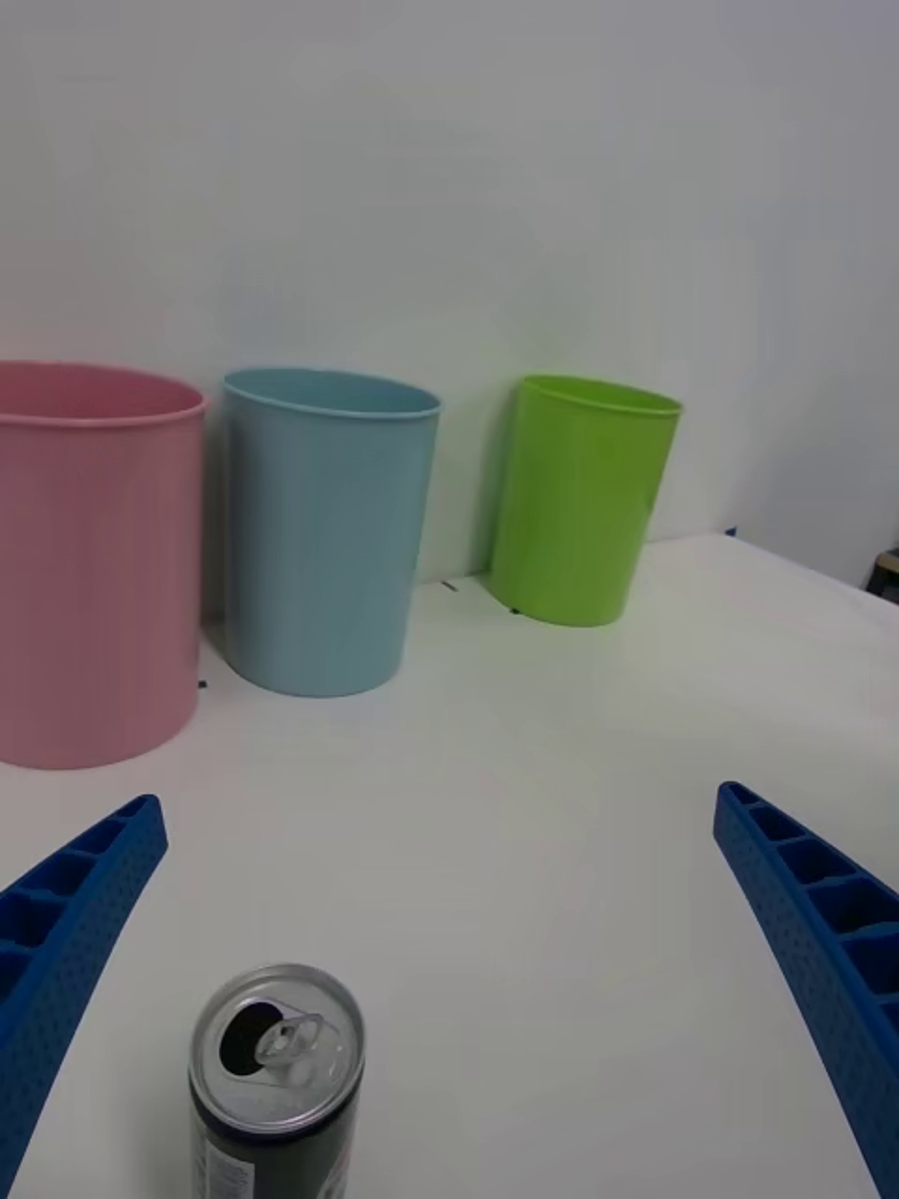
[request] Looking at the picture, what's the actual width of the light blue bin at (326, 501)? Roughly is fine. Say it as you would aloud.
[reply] Fourteen centimetres
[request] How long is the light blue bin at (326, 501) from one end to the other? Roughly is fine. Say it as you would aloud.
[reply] Twenty-seven centimetres
